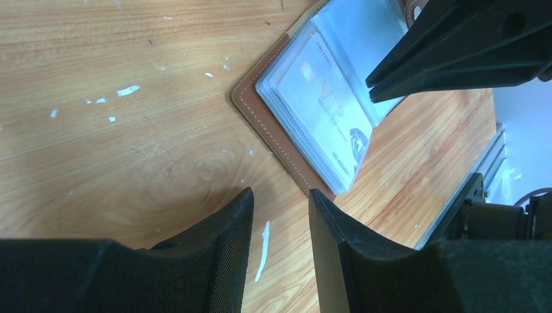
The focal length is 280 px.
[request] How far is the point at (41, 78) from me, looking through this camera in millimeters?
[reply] 96 millimetres
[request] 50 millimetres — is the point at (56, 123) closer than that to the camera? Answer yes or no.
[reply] No
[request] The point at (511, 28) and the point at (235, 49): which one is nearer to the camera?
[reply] The point at (511, 28)
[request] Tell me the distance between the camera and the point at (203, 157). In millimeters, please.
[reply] 136 millimetres
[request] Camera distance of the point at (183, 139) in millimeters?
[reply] 129 millimetres
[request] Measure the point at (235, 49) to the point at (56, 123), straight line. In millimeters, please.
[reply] 86 millimetres
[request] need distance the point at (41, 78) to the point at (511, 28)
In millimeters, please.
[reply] 170 millimetres
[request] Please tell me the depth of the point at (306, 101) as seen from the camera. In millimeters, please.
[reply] 162 millimetres
